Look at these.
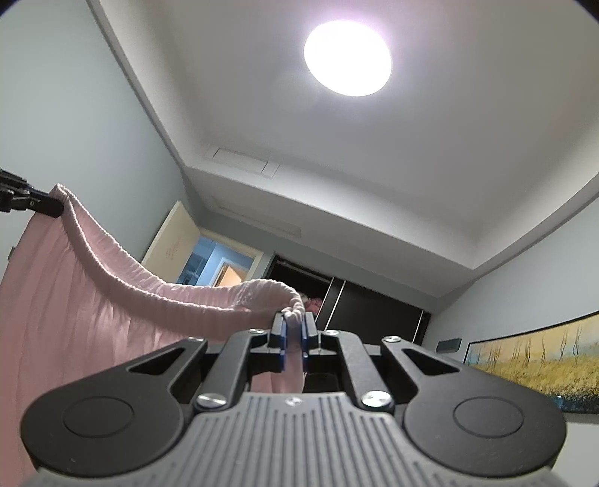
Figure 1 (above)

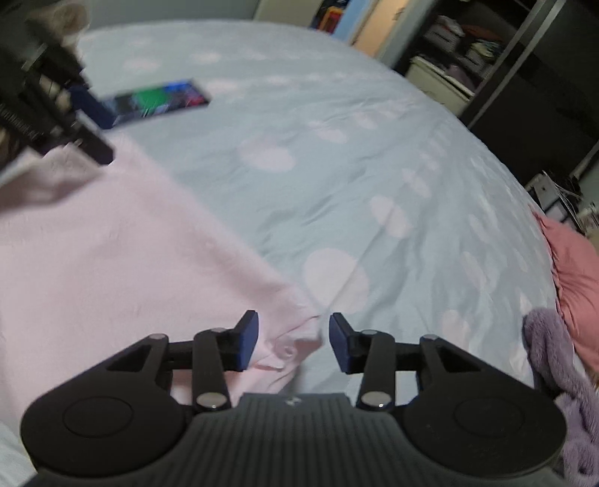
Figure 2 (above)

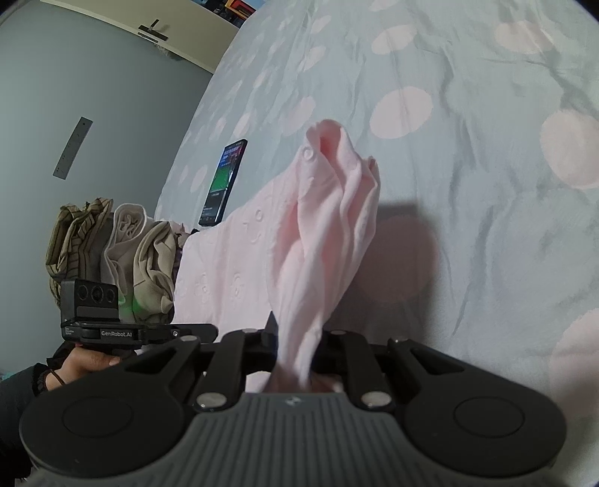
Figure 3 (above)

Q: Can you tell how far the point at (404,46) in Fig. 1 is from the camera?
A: That's 1.01 meters.
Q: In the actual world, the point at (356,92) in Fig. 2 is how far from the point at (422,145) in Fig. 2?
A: approx 0.22 meters
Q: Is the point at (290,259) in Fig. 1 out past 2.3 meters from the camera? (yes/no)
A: yes
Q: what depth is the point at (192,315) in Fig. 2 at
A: That's 0.15 meters.
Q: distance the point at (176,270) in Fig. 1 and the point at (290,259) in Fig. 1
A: About 1.25 meters apart.
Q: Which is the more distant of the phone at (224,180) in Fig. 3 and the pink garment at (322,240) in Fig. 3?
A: The phone is further.
